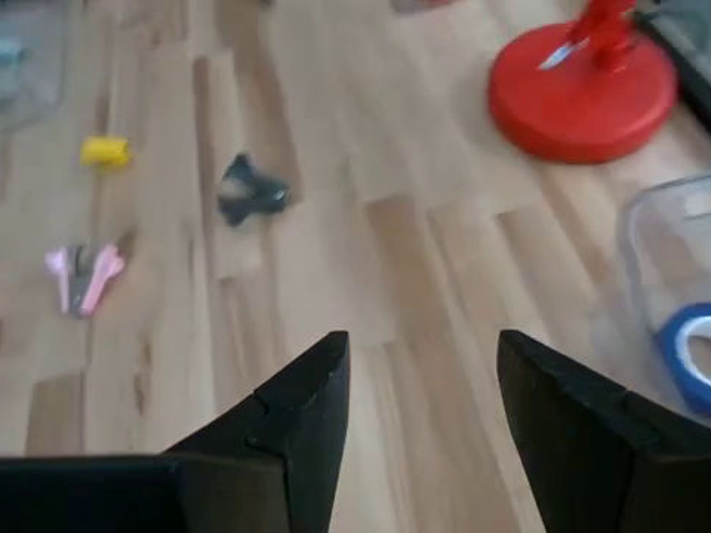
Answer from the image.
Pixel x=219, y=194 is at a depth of 42 cm.
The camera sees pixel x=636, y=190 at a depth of 35 cm.
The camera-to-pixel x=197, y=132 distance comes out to 46 cm.
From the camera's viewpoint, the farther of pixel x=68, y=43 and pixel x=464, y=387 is pixel x=68, y=43.
